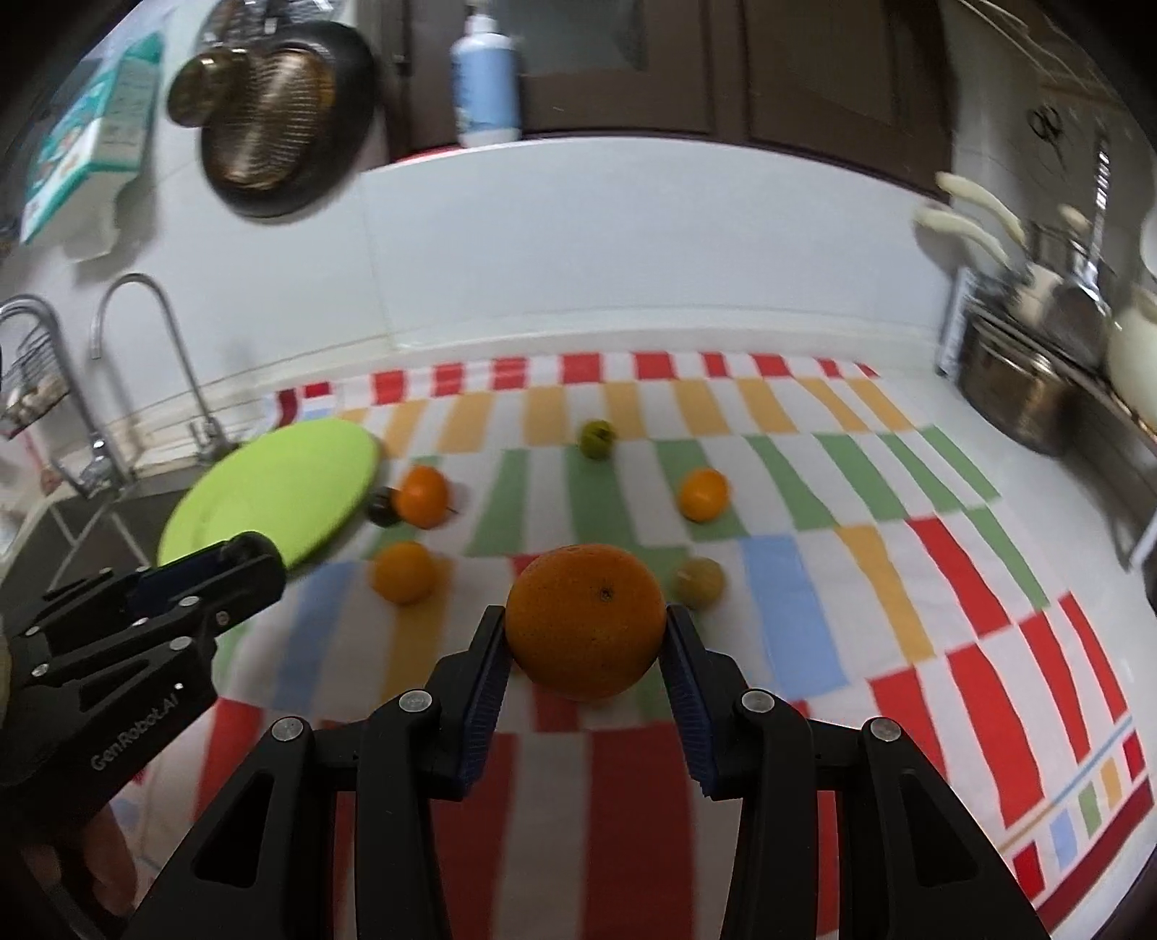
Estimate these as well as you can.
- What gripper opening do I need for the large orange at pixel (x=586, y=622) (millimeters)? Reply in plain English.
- The true width of the large orange at pixel (x=586, y=622) is 39 millimeters.
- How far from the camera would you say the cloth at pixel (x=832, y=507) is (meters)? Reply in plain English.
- In camera coordinates, the cloth at pixel (x=832, y=507) has a depth of 0.281 meters.
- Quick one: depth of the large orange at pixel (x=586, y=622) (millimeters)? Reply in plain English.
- The camera sees the large orange at pixel (x=586, y=622) at a depth of 97 millimeters.
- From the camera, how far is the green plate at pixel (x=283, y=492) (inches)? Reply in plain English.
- In this image, the depth of the green plate at pixel (x=283, y=492) is roughly 12.4 inches.
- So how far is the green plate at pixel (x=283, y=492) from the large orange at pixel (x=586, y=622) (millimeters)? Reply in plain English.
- The vector from the green plate at pixel (x=283, y=492) to the large orange at pixel (x=586, y=622) has a length of 339 millimeters.
